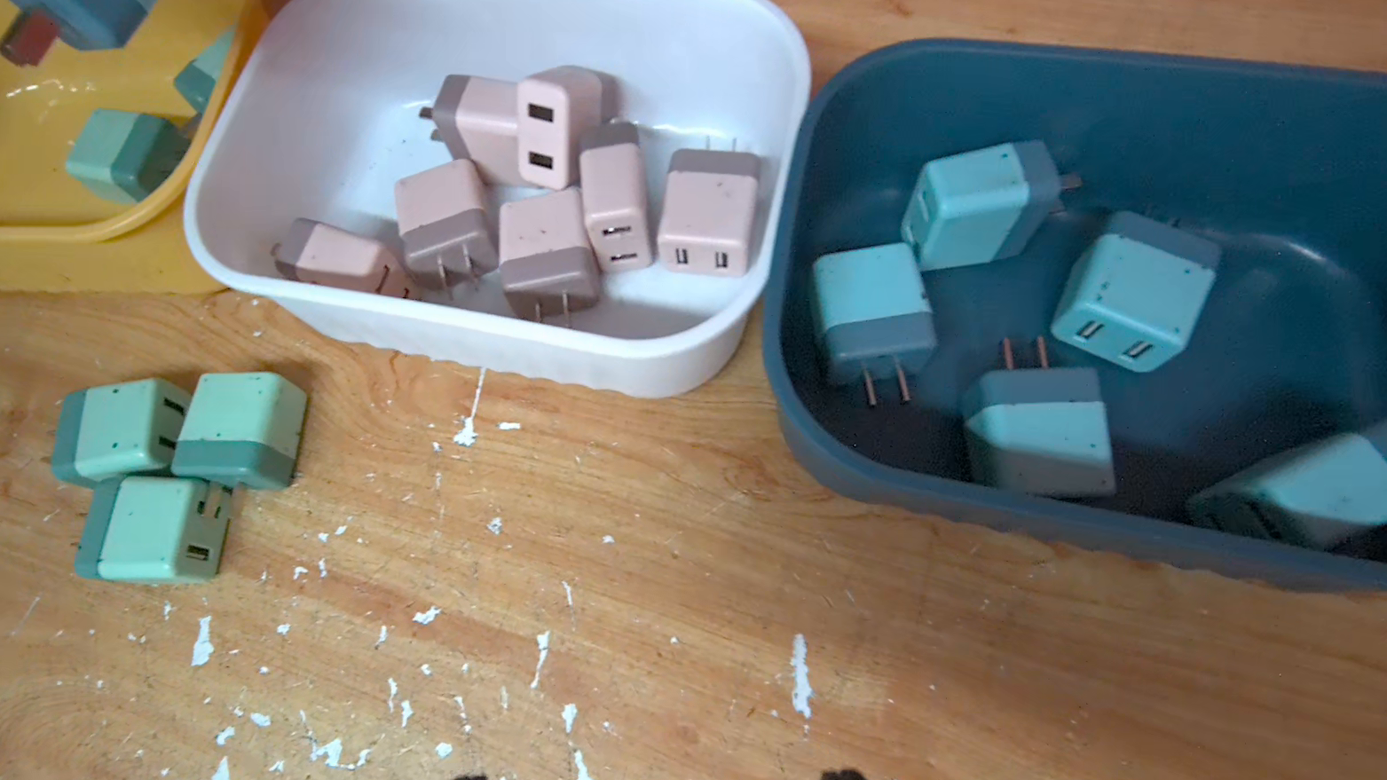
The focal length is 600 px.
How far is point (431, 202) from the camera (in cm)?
27.8
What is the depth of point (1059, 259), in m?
0.26
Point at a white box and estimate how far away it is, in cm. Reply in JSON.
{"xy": [319, 137], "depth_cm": 30.1}
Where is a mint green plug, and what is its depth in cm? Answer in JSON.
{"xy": [130, 148], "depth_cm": 31.2}
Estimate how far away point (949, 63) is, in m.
0.22
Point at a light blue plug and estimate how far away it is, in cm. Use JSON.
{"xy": [981, 203], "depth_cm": 22.8}
